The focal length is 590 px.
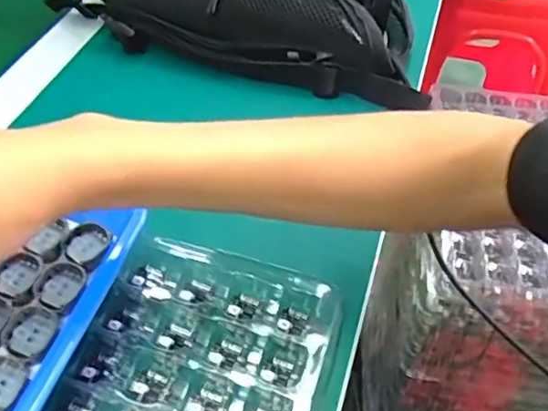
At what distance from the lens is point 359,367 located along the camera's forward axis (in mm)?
1019

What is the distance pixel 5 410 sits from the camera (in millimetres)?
287

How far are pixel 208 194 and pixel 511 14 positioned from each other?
0.977 metres

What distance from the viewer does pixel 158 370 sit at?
334mm

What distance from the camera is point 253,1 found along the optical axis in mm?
497

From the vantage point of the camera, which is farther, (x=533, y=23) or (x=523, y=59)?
(x=523, y=59)

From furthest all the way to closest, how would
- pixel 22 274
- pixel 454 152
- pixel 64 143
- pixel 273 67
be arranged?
1. pixel 273 67
2. pixel 22 274
3. pixel 454 152
4. pixel 64 143

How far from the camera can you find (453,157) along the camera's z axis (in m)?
0.302

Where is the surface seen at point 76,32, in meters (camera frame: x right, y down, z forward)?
(-0.181, -0.159, 0.533)

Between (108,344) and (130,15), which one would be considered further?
(130,15)

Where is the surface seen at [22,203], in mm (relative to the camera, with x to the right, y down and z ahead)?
(-104, -1, 244)

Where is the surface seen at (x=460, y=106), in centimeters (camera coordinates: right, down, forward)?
(23.6, -12.6, 74.8)

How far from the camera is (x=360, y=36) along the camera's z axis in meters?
0.474

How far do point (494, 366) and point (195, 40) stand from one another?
1.534 ft

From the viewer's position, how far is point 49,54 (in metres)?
0.541

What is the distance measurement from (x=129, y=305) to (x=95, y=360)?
0.122 feet

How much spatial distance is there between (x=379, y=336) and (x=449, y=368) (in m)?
0.260

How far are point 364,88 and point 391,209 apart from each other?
0.651 ft

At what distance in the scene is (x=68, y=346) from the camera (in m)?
0.316

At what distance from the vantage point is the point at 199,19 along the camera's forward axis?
0.499 meters

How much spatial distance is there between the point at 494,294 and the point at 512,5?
69.9 centimetres

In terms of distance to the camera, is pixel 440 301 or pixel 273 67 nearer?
pixel 273 67

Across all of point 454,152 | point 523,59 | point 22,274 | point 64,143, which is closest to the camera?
point 64,143
